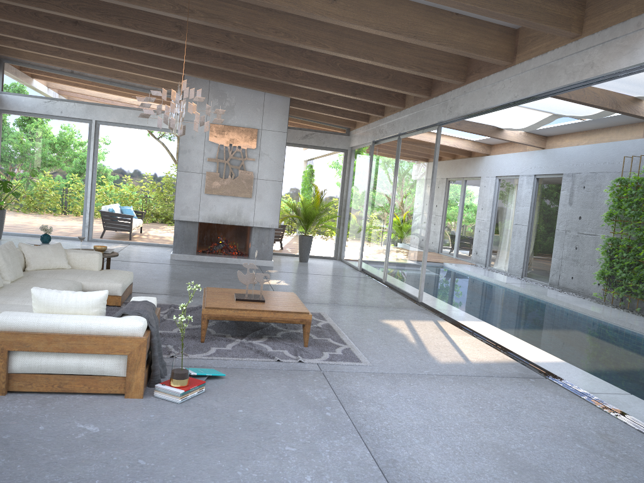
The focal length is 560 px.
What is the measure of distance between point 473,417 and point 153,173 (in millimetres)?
10322

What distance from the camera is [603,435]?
12.9 ft

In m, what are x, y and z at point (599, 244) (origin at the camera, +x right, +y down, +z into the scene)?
(5.38, 0.05, 10.80)

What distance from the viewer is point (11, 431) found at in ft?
10.2

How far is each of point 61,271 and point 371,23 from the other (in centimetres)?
449

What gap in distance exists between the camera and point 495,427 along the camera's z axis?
12.7ft

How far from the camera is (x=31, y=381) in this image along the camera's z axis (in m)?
3.66

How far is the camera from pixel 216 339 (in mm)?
5370

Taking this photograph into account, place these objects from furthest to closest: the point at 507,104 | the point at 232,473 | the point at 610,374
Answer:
the point at 507,104
the point at 610,374
the point at 232,473

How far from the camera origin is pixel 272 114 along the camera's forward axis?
10.9m

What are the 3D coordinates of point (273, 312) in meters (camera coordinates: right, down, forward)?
(-0.46, 0.68, 5.32)

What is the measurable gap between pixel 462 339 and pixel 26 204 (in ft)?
33.2

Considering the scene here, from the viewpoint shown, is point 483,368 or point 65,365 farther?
point 483,368

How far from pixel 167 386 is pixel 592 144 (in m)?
10.3

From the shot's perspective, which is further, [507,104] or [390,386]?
[507,104]

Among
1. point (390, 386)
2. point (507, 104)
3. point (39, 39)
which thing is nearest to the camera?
point (390, 386)

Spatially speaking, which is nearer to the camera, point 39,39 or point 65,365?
point 65,365

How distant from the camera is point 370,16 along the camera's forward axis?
579 centimetres

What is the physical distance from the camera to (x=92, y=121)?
482 inches

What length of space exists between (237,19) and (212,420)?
492cm

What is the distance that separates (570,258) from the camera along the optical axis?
38.1ft

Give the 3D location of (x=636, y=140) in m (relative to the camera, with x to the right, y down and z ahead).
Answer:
(5.68, -1.82, 10.08)

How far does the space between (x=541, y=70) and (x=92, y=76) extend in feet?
32.7
